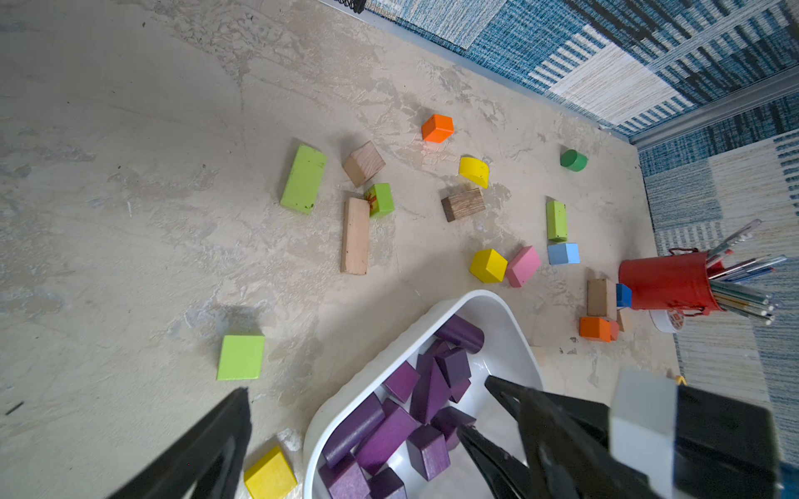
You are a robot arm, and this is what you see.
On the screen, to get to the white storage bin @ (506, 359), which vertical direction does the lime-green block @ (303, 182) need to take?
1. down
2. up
1
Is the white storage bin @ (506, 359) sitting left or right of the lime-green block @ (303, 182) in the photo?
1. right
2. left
1
